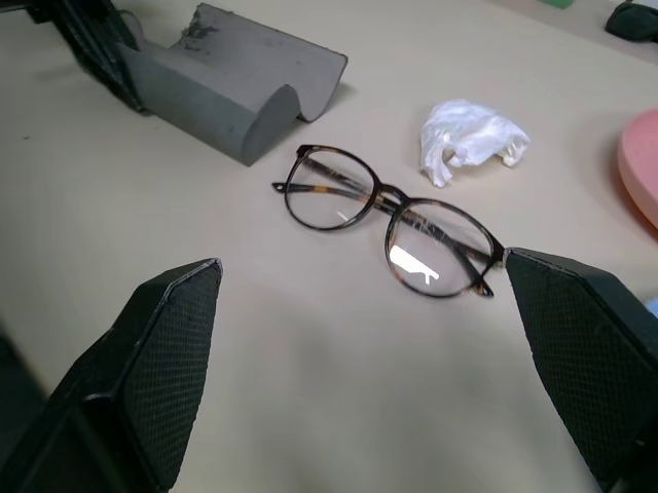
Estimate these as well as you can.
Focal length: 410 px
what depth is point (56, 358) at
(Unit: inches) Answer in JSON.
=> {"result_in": 6.5}
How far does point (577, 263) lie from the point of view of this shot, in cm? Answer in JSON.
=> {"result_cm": 8.1}
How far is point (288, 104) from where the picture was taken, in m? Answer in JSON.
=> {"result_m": 0.266}
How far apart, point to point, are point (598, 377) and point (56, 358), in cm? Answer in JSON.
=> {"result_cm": 18.7}
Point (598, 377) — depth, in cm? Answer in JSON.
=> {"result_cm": 6.7}
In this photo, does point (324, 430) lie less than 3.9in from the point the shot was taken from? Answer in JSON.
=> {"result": false}
